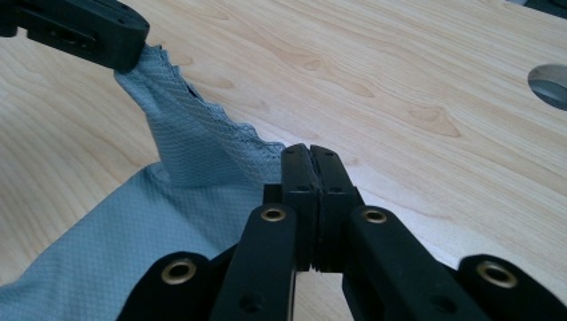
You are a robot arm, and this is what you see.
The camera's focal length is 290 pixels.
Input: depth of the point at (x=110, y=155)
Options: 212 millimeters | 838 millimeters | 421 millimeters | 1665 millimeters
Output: 212 millimeters
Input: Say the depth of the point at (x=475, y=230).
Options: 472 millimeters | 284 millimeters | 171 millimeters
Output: 171 millimeters
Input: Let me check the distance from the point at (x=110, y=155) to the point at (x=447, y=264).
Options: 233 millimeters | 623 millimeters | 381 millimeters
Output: 233 millimeters
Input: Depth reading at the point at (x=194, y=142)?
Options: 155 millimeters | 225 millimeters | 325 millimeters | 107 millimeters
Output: 155 millimeters
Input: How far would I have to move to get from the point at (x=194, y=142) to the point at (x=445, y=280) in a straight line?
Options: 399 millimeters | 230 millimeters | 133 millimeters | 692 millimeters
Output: 133 millimeters
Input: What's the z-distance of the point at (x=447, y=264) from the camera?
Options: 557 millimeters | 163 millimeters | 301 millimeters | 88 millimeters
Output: 163 millimeters
